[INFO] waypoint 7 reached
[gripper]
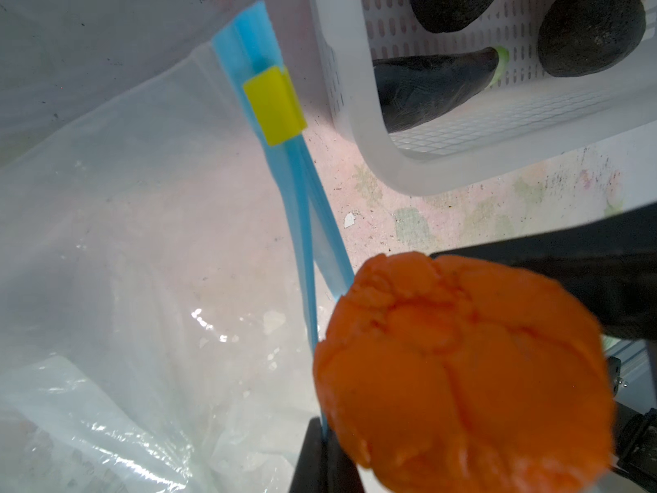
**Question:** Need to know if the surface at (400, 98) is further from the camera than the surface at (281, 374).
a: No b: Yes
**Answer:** a

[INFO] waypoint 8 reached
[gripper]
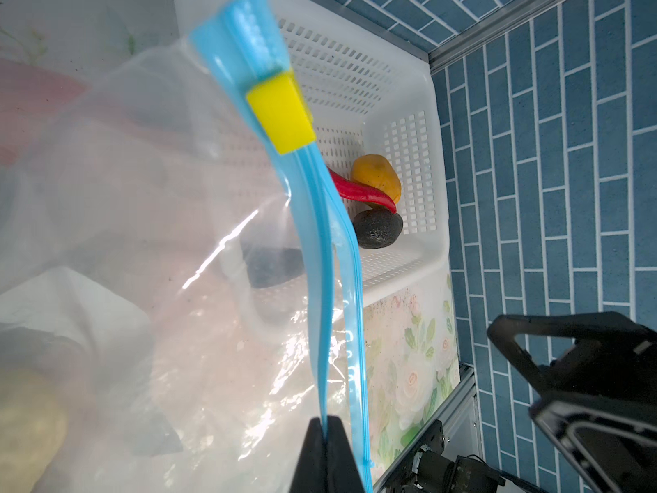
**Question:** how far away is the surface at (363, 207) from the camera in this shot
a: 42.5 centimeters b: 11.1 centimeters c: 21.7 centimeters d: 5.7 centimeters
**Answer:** a

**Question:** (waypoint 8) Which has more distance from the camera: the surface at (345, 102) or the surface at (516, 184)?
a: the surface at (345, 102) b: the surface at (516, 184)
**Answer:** b

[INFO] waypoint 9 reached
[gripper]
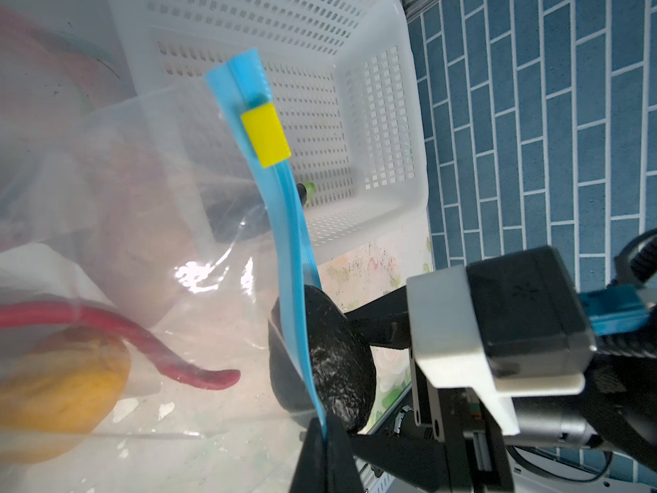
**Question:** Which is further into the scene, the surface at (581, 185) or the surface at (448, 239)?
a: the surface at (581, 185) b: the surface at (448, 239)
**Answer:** b

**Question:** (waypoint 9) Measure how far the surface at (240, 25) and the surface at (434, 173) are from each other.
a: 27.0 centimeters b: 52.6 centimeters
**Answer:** b

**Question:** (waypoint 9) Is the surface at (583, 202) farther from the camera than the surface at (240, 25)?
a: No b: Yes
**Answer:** b

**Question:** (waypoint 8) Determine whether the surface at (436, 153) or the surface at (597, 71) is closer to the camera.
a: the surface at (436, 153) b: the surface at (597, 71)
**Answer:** a

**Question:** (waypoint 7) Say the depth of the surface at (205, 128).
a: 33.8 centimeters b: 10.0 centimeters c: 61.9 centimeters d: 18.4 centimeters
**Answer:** d

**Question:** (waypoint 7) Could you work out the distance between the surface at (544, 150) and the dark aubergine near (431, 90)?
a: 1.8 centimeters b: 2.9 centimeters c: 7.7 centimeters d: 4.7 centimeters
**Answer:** c

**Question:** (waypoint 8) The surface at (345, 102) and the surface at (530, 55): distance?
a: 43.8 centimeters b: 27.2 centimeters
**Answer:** a

